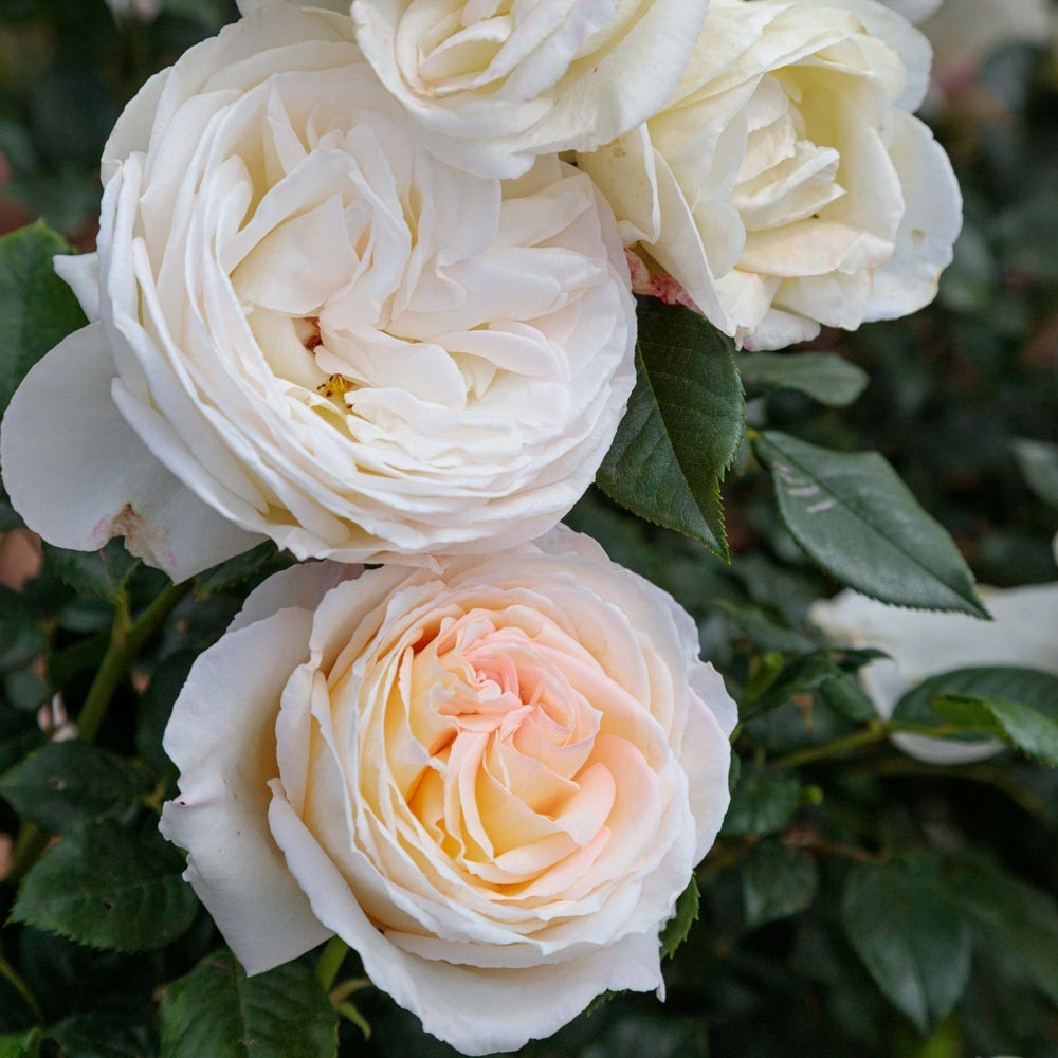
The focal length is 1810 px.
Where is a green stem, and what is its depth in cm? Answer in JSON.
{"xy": [865, 740], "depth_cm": 43.9}
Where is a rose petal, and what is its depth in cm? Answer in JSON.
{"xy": [240, 790], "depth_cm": 29.9}
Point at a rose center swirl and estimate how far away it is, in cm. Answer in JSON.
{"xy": [508, 748], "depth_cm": 29.8}
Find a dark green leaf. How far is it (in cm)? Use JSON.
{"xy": [677, 425], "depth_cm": 31.9}
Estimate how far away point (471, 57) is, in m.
0.281
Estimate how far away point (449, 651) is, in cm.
30.3
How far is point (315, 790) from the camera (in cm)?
29.5
